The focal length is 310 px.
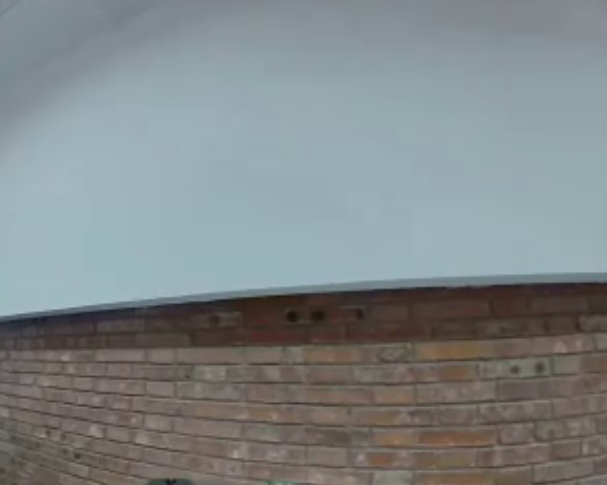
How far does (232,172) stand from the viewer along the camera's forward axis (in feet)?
3.201

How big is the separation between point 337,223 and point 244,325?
39.6 cm

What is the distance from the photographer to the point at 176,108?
44.40 inches

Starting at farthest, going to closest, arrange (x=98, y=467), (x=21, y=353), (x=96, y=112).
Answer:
1. (x=96, y=112)
2. (x=21, y=353)
3. (x=98, y=467)

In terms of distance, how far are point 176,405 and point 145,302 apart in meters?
0.352

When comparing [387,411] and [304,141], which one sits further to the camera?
[304,141]

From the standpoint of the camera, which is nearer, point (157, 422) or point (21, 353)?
point (157, 422)

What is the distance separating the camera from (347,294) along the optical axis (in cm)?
94.0

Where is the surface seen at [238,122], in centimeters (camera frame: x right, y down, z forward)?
(-19.4, -40.4, 105.4)

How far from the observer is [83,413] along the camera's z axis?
81.4 centimetres

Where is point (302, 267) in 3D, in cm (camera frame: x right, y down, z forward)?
(-0.1, 6.3, 83.6)

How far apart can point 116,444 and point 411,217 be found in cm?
115.4

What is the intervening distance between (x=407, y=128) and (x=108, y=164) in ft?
3.381

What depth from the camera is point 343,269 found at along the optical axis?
0.825m

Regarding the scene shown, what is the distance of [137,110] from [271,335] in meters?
1.040

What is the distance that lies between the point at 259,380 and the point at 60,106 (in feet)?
5.455

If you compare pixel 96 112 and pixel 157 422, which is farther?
pixel 96 112

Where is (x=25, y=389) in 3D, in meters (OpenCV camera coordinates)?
(-1.152, 0.587, 0.857)

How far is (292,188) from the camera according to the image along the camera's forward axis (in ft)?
3.050

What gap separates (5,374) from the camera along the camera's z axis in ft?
2.916

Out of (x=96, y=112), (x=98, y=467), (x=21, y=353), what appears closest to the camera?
(x=98, y=467)

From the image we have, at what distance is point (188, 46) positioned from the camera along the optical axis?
127.9 cm

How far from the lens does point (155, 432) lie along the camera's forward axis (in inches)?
31.03
